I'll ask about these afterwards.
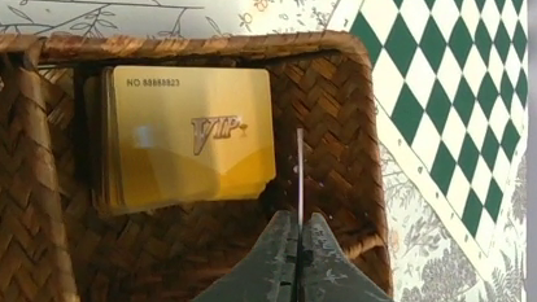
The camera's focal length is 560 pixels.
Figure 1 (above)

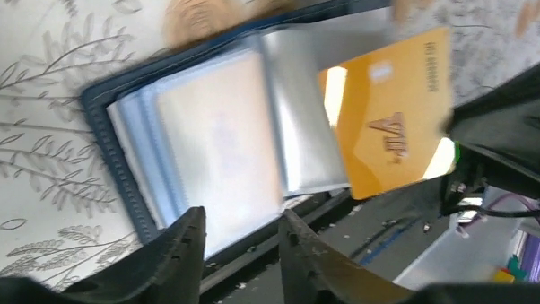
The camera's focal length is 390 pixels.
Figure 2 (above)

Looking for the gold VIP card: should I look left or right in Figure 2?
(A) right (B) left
A
